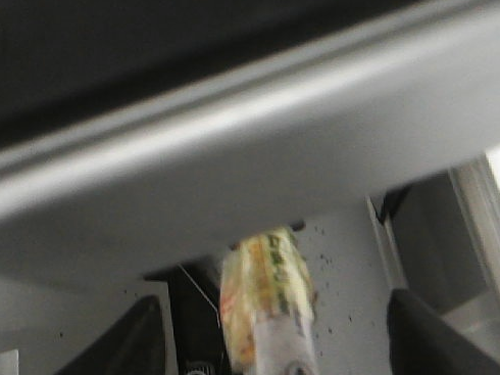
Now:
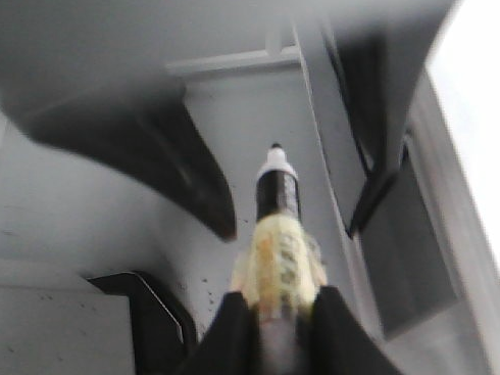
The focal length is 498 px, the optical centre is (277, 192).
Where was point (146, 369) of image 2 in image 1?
[189, 356]
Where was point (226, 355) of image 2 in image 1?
on the gripper
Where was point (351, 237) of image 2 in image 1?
[382, 223]
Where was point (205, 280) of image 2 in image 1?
hidden
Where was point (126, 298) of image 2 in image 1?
[165, 284]
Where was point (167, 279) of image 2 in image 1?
[204, 265]
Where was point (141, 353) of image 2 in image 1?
[182, 336]
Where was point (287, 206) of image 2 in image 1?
moved
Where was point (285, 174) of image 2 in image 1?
moved
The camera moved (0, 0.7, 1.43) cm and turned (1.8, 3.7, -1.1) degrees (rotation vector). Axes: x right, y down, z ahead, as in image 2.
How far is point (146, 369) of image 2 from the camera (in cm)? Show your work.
Match in image 1: (189, 356)
Lens distortion: small
Corrected for the turn = (189, 356) rotated by (-1.8, -3.7, 1.1) degrees = (151, 374)
Parallax in x = 151 - 146 = 5 px, too small to triangulate
Depth: about 85.2 cm
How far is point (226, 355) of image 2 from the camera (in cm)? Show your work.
Match in image 1: it moves with the camera, so can't triangulate
Depth: about 8.5 cm
